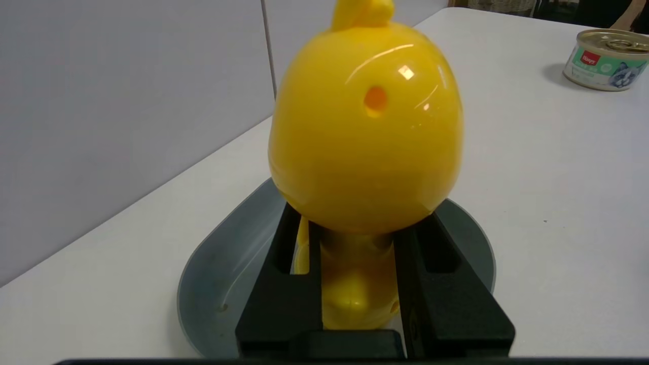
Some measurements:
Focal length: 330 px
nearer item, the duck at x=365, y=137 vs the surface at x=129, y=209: The duck at x=365, y=137.
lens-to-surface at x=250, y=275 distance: 7.0 in.
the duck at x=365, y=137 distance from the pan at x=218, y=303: 4.9 in.
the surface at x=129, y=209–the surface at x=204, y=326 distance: 5.1 in.
